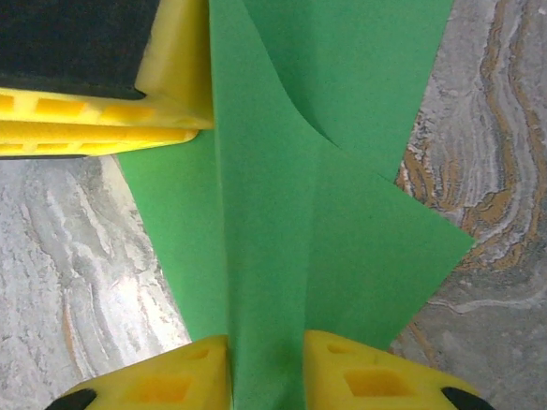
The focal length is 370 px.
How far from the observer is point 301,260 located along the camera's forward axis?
0.099m

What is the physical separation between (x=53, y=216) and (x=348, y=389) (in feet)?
0.359

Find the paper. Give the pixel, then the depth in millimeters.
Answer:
(338, 249), 97 millimeters

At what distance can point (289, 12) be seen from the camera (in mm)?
107

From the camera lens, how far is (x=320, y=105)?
10.4 cm

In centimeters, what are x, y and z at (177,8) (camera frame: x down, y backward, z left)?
(-3.6, -6.7, 1.8)

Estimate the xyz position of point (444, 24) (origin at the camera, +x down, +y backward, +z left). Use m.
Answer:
(-0.050, -0.102, -0.047)

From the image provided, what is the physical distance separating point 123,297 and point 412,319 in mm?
85

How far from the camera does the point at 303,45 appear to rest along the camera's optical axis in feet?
0.346

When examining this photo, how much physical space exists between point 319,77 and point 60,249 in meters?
0.100

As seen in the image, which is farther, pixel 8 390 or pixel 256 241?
pixel 8 390

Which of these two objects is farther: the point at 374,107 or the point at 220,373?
the point at 374,107

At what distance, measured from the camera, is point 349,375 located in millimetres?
70

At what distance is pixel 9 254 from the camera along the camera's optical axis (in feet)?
0.407

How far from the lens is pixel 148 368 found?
7.1 cm

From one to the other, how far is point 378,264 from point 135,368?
6.2cm

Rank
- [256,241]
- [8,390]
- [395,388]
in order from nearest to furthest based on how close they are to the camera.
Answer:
1. [395,388]
2. [256,241]
3. [8,390]

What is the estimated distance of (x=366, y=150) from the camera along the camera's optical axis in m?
0.101
